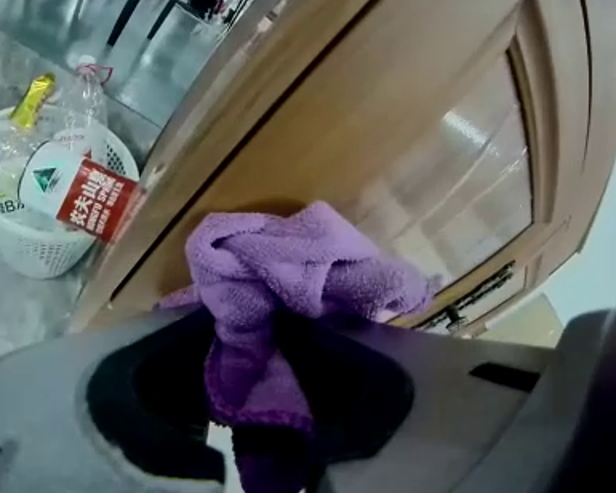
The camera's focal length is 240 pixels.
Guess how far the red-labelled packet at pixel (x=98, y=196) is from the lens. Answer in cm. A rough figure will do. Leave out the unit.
19
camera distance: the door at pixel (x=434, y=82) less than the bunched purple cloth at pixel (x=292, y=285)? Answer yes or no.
Yes
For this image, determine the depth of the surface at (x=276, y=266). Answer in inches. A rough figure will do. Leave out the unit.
3
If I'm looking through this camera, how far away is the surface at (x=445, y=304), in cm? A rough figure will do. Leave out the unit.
23
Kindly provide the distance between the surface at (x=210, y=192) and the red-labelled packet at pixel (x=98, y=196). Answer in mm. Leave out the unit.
226
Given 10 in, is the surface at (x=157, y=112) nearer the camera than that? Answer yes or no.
No
